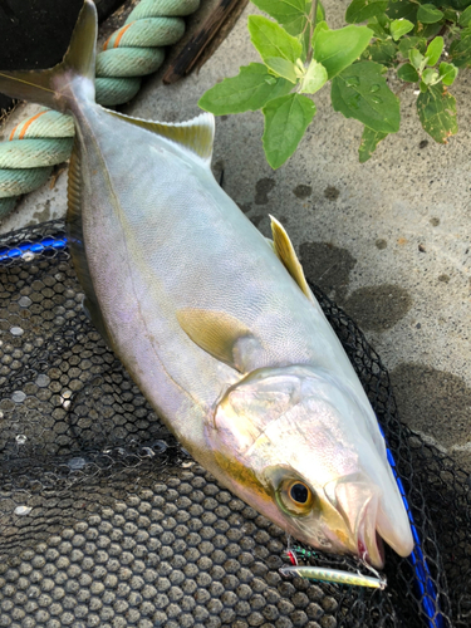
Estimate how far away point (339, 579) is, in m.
0.29
